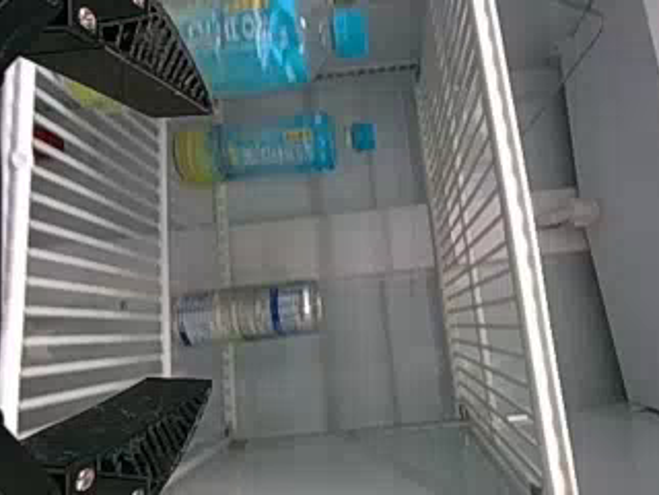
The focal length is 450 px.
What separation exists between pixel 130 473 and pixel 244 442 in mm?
451

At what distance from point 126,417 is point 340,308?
44.9 cm

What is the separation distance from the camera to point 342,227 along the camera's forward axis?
590mm

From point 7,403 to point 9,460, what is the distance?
0.647ft

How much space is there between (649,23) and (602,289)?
0.962 feet

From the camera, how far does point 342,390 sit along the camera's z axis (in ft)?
1.850

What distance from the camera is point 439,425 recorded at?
1.671ft

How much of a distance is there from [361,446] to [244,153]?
327 millimetres

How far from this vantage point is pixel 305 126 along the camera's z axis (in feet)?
1.494

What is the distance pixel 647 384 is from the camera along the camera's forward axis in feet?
1.473

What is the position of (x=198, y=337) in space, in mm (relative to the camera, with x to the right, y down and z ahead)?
(-117, 81, 417)

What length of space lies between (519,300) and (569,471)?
8.7 centimetres

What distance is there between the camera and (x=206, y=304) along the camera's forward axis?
0.418 m

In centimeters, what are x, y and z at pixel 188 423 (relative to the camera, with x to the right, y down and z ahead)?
(-4.6, 5.8, 15.4)

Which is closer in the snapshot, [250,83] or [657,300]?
[250,83]

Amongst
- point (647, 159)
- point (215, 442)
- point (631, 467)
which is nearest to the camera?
point (631, 467)

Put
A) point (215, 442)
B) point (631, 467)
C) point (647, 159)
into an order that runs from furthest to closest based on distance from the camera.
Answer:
1. point (215, 442)
2. point (647, 159)
3. point (631, 467)

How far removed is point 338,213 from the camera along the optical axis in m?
0.605

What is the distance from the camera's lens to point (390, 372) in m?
0.560

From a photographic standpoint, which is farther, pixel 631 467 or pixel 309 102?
pixel 309 102

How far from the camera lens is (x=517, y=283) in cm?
22.9

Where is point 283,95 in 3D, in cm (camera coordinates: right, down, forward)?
(-6.4, -21.3, 63.7)

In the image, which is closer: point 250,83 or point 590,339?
point 250,83
